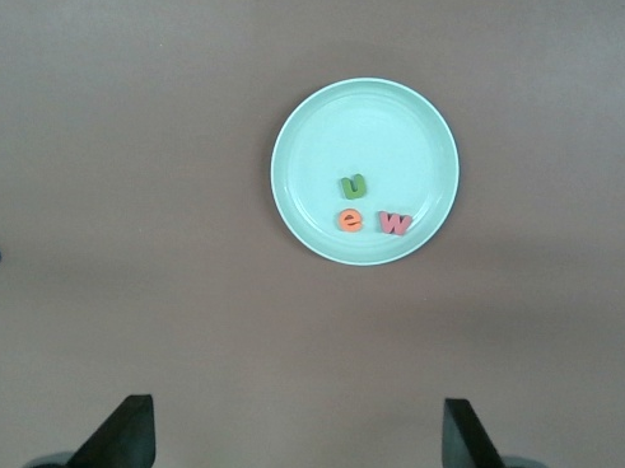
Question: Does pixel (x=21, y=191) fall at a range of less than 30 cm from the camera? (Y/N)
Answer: N

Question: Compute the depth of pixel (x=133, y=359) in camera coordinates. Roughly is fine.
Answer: I'd estimate 61 cm.

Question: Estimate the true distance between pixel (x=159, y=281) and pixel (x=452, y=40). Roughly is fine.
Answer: Close to 42 cm.

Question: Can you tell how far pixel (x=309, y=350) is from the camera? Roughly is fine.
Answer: 59 cm.

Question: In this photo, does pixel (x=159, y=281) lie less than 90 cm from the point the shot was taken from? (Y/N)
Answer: Y

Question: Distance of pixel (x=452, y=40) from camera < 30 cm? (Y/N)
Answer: N

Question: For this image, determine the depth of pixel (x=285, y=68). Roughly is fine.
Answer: I'd say 51 cm.

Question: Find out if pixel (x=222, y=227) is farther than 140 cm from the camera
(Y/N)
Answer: N

